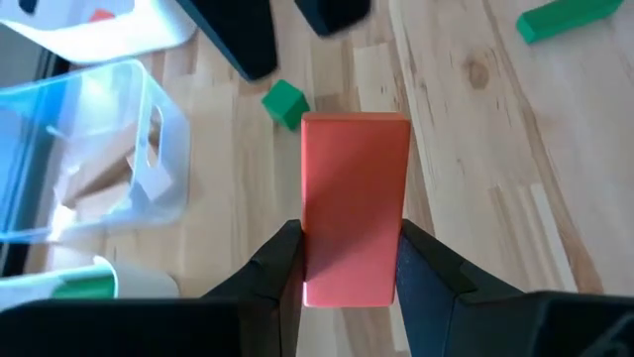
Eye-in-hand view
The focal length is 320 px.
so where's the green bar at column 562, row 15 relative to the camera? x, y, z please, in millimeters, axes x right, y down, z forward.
(215, -147, 280)
